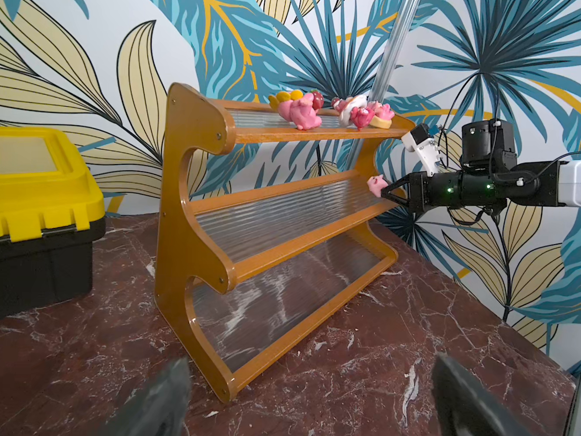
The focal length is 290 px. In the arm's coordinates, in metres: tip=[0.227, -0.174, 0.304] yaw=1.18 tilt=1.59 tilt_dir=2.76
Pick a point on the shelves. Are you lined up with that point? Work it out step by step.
Shelves: at (204, 205)
Where the gripper would land if lowered vertically: below the image
Error right in the image ≈ -0.113 m
Error up in the image ≈ 0.306 m
Image right, in the arm's axes = (cos(yaw), sin(yaw)) = (cos(1.18), sin(1.18)) = (0.381, 0.925)
Image up, in the arm's axes = (-sin(yaw), cos(yaw)) = (-0.925, 0.381)
Move = error right × image right + error up × image up = -0.113 × (0.381, 0.925) + 0.306 × (-0.925, 0.381) = (-0.326, 0.012) m
Goal = tip + move = (0.227, -0.174) + (-0.326, 0.012) = (-0.099, -0.162) m
Distance to move = √((-0.326)² + 0.012²) = 0.326 m
Lined up (within 0.02 m)? 0.326 ≥ 0.02, so no
